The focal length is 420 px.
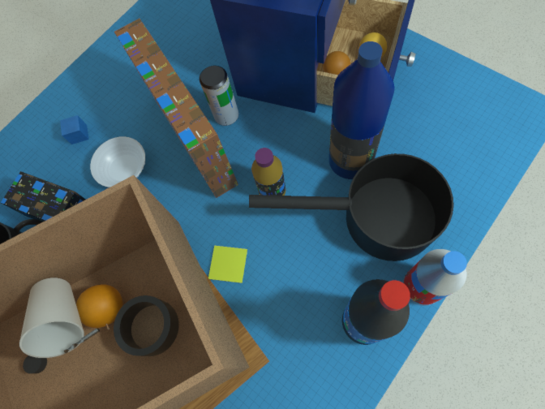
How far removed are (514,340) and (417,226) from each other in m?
0.962

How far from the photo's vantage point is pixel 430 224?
2.531 ft

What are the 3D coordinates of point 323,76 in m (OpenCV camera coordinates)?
(0.097, -0.240, 0.792)

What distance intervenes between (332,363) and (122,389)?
0.361 m

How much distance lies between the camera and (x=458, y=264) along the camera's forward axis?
56.0 cm

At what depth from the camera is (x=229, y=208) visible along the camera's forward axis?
82.4cm

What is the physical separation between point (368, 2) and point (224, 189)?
476 mm

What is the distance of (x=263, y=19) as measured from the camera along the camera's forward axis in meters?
0.677

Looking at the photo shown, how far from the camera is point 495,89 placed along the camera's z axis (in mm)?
863

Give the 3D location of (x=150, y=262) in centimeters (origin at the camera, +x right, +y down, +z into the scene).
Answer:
(-23.0, 10.9, 79.4)

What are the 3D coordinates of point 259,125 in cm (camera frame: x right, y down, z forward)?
(-2.8, -16.6, 88.4)

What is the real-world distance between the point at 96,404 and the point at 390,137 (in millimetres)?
726

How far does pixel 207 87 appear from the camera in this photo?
0.770m

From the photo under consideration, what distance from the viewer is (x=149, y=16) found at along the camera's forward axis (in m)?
1.020

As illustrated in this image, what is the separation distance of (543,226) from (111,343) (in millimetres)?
1533

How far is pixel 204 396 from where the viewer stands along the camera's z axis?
70.5cm

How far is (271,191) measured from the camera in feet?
2.505

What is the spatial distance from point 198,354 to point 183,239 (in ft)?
0.655
